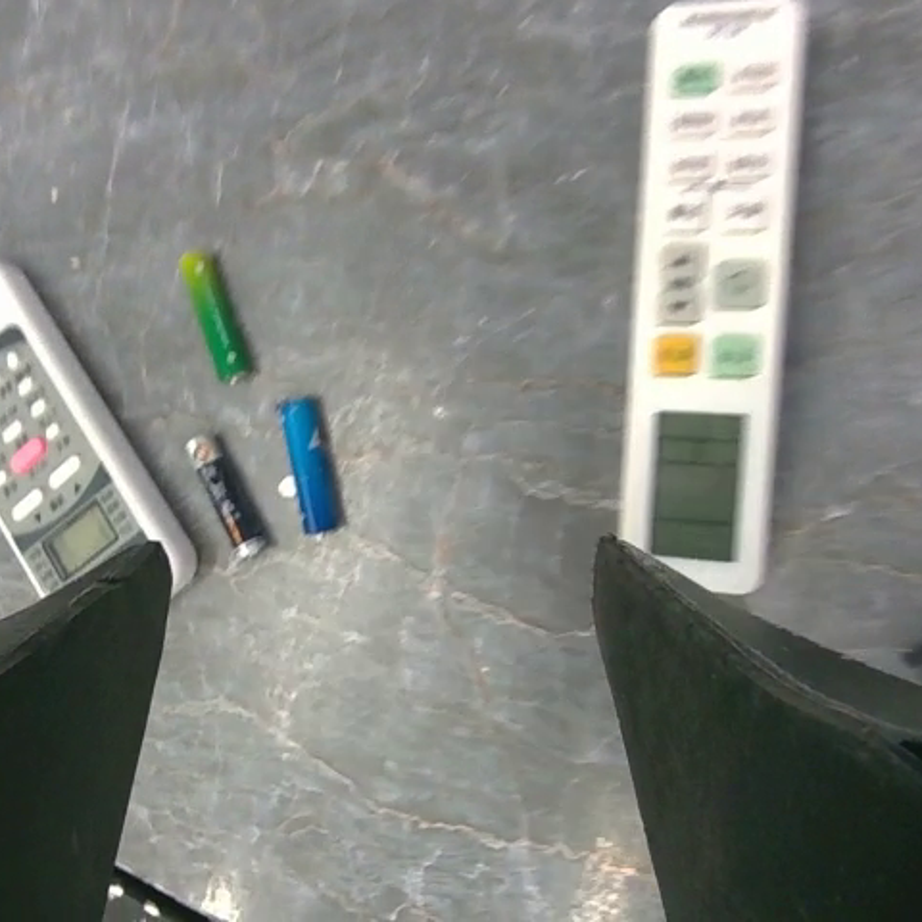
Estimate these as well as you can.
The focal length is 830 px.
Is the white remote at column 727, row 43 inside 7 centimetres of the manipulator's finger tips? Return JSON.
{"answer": false}
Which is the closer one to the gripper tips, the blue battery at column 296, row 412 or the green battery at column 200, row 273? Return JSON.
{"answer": "blue battery"}
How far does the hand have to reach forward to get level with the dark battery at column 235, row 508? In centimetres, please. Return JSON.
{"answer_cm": 7.5}
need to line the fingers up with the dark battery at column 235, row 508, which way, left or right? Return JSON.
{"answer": "left"}
